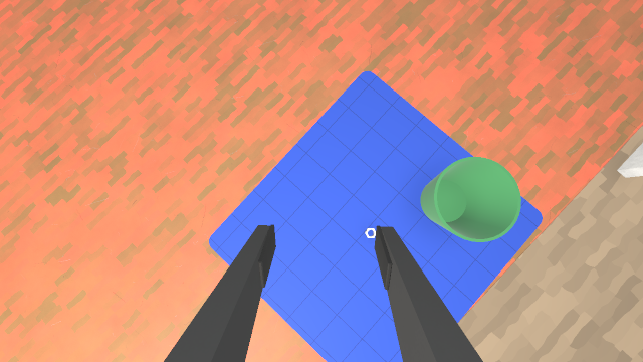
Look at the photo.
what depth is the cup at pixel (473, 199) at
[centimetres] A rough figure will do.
34
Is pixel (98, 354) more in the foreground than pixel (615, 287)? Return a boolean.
True
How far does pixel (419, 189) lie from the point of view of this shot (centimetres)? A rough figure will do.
36
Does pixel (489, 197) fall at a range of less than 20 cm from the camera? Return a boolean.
False
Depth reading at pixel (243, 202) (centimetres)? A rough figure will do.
36
